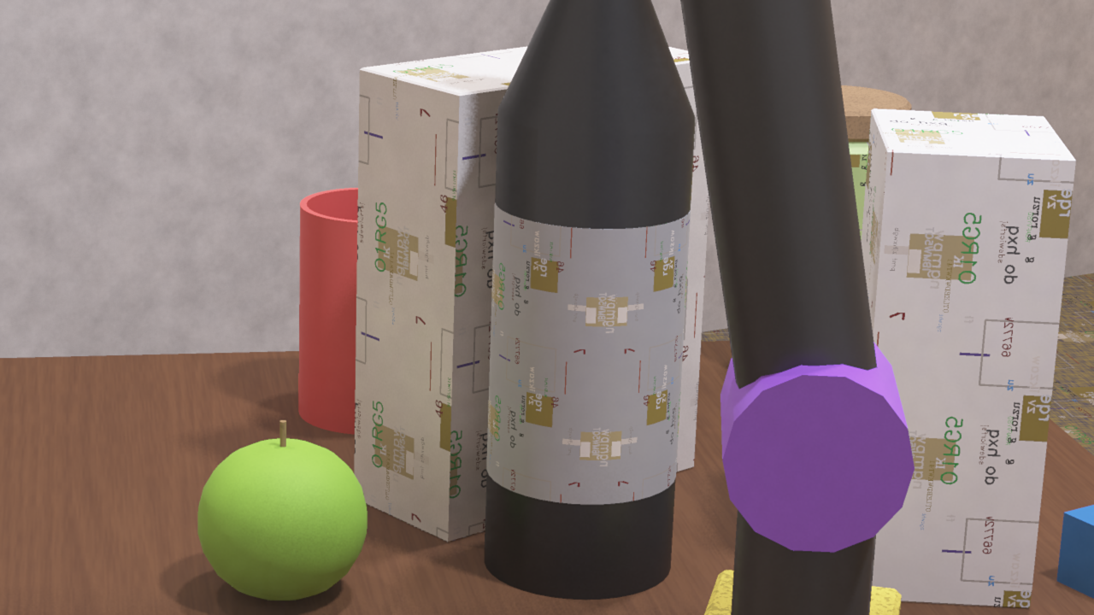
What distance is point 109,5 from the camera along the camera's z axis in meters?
3.59

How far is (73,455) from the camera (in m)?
1.05

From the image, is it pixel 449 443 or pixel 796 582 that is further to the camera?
pixel 449 443

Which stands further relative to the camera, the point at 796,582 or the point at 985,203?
the point at 985,203

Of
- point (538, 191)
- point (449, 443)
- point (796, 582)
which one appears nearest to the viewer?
point (796, 582)

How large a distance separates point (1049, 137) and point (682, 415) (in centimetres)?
22.6

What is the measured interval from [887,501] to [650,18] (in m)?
0.28

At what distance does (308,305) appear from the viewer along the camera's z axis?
1091 millimetres

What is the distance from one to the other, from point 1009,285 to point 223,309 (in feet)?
9.89

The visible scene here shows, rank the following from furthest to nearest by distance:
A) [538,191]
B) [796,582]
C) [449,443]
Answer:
[449,443] > [538,191] > [796,582]

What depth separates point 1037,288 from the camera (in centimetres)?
89.0

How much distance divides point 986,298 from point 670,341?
121 mm

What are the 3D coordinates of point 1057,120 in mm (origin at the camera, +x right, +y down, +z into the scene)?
(1016, -373, 4683)

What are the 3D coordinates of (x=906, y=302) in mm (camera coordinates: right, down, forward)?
(137, -2, 895)

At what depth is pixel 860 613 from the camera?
69.1cm

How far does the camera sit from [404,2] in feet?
12.63

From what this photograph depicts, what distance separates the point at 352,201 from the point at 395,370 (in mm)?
169

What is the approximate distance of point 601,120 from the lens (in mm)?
868

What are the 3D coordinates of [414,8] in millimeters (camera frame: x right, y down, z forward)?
(-218, -490, 3861)

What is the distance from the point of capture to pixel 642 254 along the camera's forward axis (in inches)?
34.87

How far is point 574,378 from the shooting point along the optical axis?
0.90 metres

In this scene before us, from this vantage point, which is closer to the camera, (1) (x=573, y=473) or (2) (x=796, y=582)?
(2) (x=796, y=582)

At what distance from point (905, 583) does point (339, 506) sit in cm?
22.5
